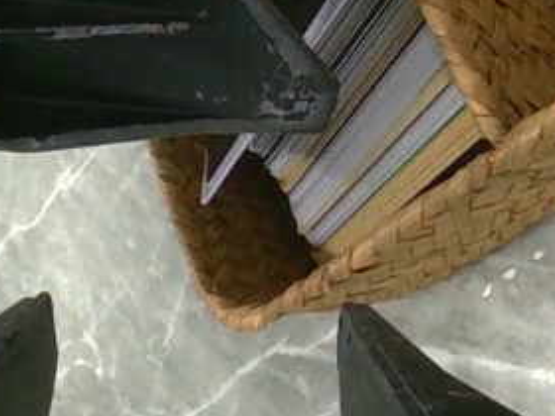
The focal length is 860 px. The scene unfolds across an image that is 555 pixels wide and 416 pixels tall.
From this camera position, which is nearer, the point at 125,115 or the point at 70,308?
the point at 125,115

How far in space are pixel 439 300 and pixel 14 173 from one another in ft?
0.927

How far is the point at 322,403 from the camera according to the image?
0.293 metres

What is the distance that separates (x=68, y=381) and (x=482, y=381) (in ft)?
0.808

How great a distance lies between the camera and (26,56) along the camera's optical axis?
6.60 inches

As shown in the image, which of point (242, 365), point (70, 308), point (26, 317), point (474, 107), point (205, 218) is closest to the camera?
point (26, 317)

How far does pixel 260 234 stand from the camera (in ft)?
0.844

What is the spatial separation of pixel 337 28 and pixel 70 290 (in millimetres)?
241

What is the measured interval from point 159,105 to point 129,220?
0.658 feet

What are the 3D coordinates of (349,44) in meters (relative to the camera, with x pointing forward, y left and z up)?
(0.230, -0.019, 0.043)

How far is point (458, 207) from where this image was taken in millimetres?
185

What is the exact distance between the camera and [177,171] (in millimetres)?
249

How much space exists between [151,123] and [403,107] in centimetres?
7.2

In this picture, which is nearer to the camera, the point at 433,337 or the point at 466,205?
the point at 466,205

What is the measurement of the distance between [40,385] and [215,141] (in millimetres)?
136

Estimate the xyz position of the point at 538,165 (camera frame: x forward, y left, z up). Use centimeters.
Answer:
(17.2, -5.1, 0.8)

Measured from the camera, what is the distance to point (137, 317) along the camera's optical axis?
37.7 cm

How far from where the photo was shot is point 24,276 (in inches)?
18.09

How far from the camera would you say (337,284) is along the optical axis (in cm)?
21.0

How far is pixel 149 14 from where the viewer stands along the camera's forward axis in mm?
170

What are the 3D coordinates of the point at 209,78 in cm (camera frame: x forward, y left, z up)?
(18.0, 1.5, 2.7)

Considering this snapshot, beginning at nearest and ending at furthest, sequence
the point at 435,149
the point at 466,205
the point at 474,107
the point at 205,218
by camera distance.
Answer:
the point at 474,107 → the point at 466,205 → the point at 435,149 → the point at 205,218

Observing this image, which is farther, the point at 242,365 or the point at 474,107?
the point at 242,365
